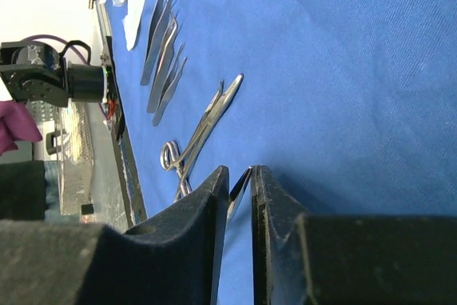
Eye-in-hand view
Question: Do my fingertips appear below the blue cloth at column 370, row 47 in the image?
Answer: Yes.

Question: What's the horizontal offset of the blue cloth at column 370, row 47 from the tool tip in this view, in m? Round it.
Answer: Approximately 0.05 m to the right.

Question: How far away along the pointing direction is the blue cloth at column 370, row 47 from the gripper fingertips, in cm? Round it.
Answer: 1 cm from the fingertips.

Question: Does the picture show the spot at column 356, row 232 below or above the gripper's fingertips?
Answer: In the picture, the spot at column 356, row 232 is below the gripper's fingertips.

